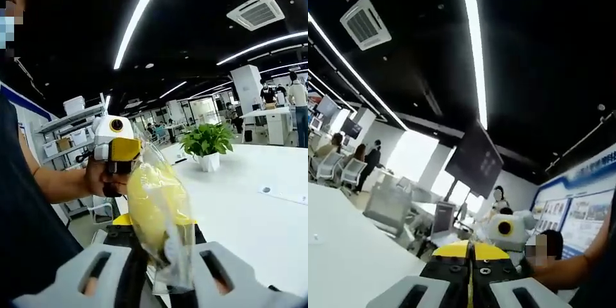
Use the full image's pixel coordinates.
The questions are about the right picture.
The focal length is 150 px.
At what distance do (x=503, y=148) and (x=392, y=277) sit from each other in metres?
3.850

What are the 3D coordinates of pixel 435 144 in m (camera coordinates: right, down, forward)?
(-0.980, -0.343, 5.418)

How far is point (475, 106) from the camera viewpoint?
3.124 meters

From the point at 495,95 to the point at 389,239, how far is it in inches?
100.79

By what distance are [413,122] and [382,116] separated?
182.3cm

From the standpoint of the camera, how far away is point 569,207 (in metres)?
1.789

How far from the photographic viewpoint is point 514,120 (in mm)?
2845

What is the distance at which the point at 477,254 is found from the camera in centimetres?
7.7

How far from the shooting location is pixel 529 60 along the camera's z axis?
60.05 inches

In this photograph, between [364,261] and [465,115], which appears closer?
[364,261]

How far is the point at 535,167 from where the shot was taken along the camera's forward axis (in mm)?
3683

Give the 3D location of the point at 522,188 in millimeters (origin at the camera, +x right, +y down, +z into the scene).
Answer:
(1891, 1052, 4292)

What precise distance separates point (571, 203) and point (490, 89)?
7.643 feet

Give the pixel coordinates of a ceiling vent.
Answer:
(365, 22)

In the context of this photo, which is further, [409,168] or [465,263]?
[409,168]

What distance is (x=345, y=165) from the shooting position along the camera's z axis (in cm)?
225.0

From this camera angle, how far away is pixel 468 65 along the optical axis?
2.137 meters

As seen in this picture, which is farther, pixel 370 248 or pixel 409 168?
pixel 409 168
